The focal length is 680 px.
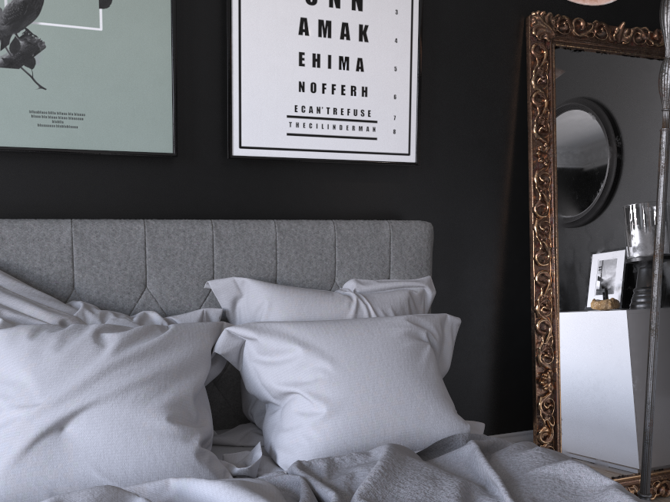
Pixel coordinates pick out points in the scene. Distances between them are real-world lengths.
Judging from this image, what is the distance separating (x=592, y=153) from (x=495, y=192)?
1.61 ft

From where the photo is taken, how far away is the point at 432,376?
2.09 meters

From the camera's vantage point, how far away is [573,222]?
3039 mm

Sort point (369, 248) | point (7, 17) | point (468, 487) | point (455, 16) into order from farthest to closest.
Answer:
1. point (455, 16)
2. point (369, 248)
3. point (7, 17)
4. point (468, 487)

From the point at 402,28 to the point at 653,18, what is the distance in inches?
53.7

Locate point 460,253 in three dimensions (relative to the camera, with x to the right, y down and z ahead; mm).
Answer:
(541, 12, 2947)

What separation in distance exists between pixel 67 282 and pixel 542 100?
207 cm

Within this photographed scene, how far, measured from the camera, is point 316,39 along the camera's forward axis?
259 centimetres

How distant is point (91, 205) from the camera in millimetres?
2364

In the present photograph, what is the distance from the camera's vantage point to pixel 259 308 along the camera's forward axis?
7.54ft

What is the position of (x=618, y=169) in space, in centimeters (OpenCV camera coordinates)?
(129, -37, 315)

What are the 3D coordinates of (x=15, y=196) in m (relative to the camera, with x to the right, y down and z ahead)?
(-1.07, -0.18, 2.27)

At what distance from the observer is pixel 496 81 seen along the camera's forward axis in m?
2.96

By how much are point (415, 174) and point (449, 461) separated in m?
1.34

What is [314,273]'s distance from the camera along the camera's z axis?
8.23 feet

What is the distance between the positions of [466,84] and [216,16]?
1.08 meters

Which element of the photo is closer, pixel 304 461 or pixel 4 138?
pixel 304 461

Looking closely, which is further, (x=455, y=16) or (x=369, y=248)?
(x=455, y=16)

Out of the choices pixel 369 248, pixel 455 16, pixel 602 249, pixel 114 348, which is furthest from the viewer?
pixel 602 249

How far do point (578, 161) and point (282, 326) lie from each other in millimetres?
1698

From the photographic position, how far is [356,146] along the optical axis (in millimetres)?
2677

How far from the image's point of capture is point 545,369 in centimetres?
295

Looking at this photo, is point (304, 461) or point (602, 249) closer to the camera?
point (304, 461)
